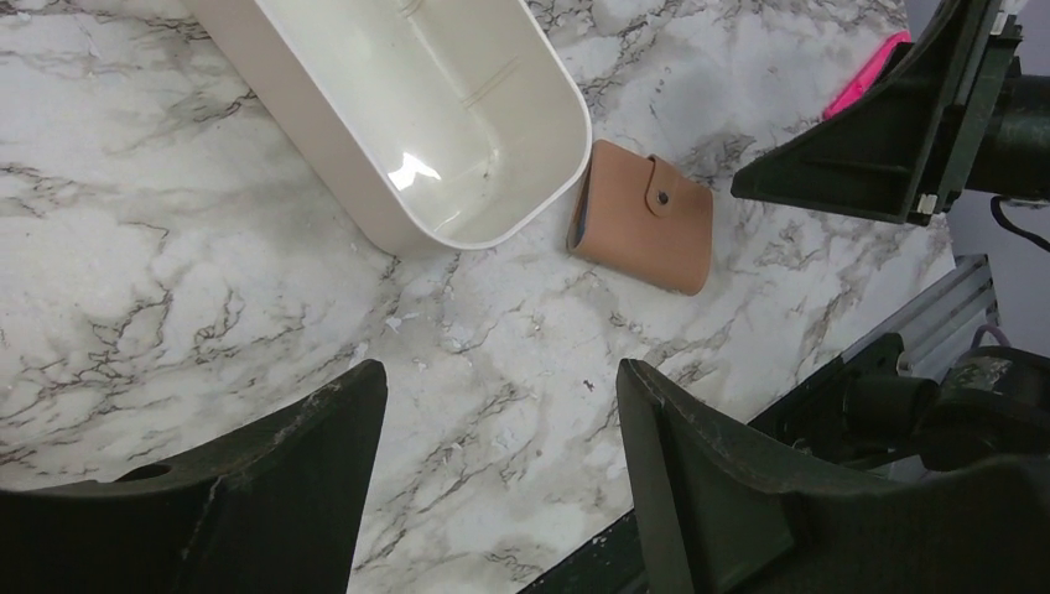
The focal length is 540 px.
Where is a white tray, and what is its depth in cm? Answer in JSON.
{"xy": [417, 92], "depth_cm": 28.6}
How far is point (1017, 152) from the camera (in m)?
0.248
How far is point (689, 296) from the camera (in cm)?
38.9
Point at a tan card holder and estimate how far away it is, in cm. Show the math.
Location: (639, 229)
Opposite edges: (630, 274), (666, 162)
Size in the image = √((666 − 630)² + (274 − 162)²) = 118 px
Physical size ≈ 7.8 cm
Distance from the camera = focal length × physical size ÷ size in the image = 540 × 7.8 ÷ 118 = 35.7 cm
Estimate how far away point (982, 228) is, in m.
0.609
